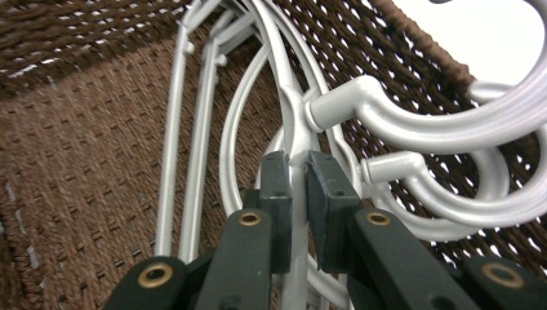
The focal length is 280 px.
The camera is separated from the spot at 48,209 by 195 mm.
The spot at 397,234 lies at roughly 64 mm from the camera.
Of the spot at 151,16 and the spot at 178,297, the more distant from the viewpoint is the spot at 151,16.
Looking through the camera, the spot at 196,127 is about 228 mm away.
